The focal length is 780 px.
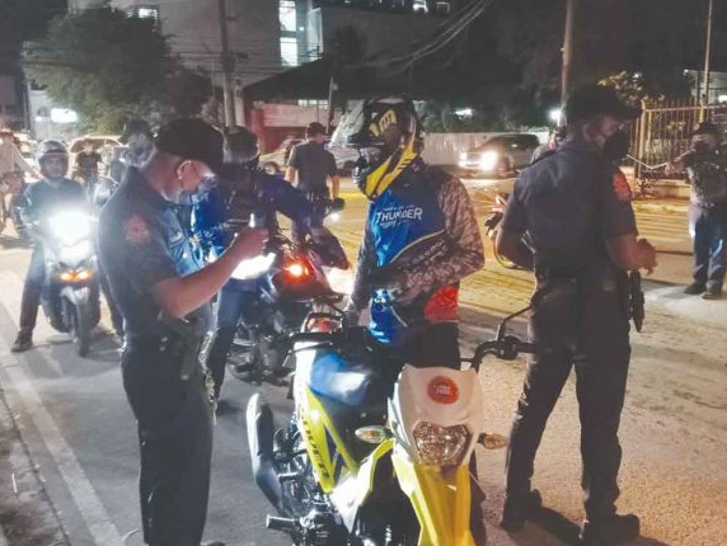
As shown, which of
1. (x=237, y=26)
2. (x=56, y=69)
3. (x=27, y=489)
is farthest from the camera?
(x=237, y=26)

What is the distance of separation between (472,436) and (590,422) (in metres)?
1.28

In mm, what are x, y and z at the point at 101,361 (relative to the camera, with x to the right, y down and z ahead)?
(-2301, 775, 6924)

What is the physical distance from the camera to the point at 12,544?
393 cm

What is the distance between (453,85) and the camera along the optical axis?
46.6 meters

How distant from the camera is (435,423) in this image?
2.39 metres

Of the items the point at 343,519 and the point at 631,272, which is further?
the point at 631,272

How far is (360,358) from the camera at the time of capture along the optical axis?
3198 millimetres

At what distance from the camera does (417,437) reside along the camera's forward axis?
2.40 m

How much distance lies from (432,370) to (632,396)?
135 inches

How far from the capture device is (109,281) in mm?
2884

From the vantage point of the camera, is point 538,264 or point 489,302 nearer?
point 538,264

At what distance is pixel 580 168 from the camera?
3.34 meters

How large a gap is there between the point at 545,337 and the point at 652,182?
15.7 meters

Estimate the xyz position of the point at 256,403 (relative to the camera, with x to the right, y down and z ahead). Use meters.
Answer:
(-0.56, 0.68, 4.09)

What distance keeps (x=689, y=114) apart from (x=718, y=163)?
10.3 meters

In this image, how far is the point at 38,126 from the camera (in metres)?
55.9

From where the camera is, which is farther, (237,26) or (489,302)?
(237,26)

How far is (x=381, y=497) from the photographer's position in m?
2.67

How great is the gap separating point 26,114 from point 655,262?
209ft

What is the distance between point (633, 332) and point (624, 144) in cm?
365

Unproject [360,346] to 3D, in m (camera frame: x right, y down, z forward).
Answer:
(-0.01, 0.31, 3.28)

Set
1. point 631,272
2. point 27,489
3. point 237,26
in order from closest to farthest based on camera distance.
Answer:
1. point 631,272
2. point 27,489
3. point 237,26
